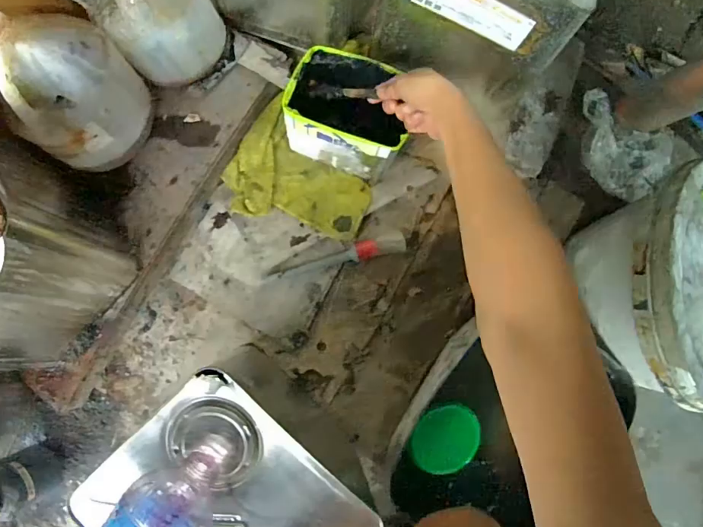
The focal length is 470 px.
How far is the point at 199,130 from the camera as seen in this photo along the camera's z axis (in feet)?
2.14

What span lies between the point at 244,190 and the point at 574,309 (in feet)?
1.73

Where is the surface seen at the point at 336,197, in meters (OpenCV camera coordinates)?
(-0.022, -0.100, 0.704)

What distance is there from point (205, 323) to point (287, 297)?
5.19 inches

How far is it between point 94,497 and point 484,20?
0.67 meters

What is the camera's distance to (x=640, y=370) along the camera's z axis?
1.691 ft

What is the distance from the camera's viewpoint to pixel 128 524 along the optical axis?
29.5 cm

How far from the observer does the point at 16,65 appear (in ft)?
1.27

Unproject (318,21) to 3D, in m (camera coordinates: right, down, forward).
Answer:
(-0.037, -0.350, 0.610)

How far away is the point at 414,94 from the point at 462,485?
48.9 cm

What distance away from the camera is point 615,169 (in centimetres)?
77.8

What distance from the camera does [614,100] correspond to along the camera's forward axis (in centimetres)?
78.3

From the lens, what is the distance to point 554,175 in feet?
2.44

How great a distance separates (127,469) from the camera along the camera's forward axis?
377mm

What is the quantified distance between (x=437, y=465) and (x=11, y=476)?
23.31 inches

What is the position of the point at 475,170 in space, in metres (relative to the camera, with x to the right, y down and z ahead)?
(0.105, -0.076, 0.373)

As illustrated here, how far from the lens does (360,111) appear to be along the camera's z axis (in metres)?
0.69

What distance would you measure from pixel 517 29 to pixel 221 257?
52.5 cm
